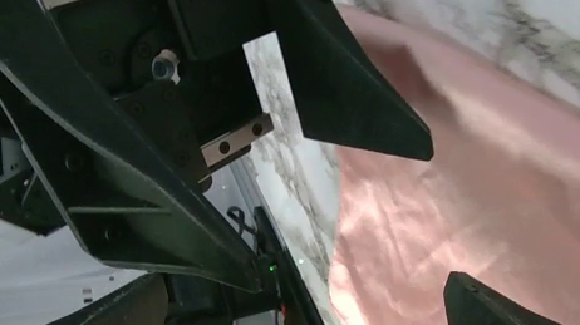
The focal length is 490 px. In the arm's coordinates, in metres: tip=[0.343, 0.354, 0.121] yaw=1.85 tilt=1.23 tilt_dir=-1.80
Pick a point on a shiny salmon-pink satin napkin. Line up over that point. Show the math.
Shiny salmon-pink satin napkin: pixel (534, 202)
Going straight down, the gripper lands at: (549, 230)
Error right in the picture ≈ -0.009 m
Error up in the picture ≈ 0.008 m
Picture right, in the arm's axes = (cos(yaw), sin(yaw)) = (cos(1.85), sin(1.85)) = (-0.276, 0.961)
Picture up, in the arm's axes = (-sin(yaw), cos(yaw)) = (-0.961, -0.276)
Move = error right × picture right + error up × picture up = -0.009 × (-0.276, 0.961) + 0.008 × (-0.961, -0.276) = (-0.005, -0.011) m
New position = tip + move = (0.343, 0.354) + (-0.005, -0.011) = (0.338, 0.343) m
Distance to move = √((-0.005)² + (-0.011)²) = 0.012 m
Lined up already (within 0.02 m)? 0.012 < 0.02, so yes
